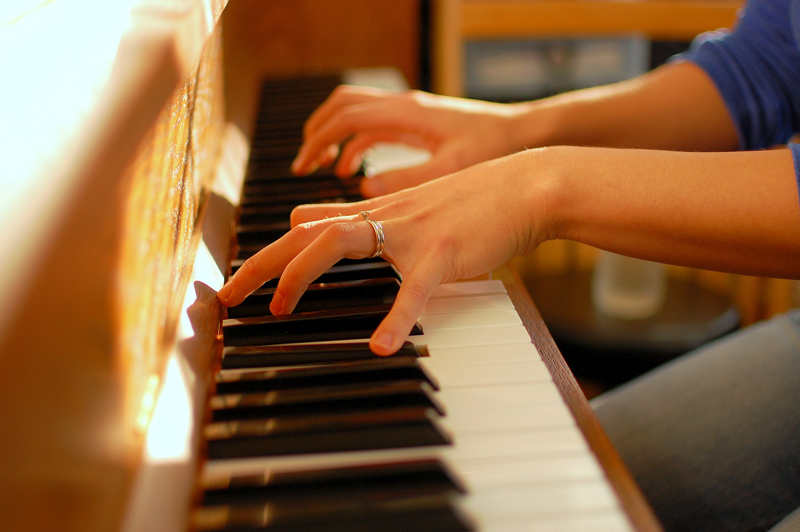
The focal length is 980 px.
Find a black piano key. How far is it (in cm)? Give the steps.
Location: (330, 480)
Edge pixels: (205, 490), (453, 473)
Span in pixels = √((453 − 205)² + (490 − 473)²) = 249 px
Physical span ≈ 8.8 cm
Depth = focal length × physical span ÷ span in pixels = 980 × 8.8 ÷ 249 = 34.6 cm
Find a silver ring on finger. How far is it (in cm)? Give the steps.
Location: (378, 233)
Edge pixels: (366, 210), (382, 254)
Span in pixels = √((382 − 366)² + (254 − 210)²) = 47 px
Physical span ≈ 2.1 cm
Depth = focal length × physical span ÷ span in pixels = 980 × 2.1 ÷ 47 = 43.8 cm
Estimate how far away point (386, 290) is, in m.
0.46
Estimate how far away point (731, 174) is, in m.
0.45
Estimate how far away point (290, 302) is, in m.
0.43
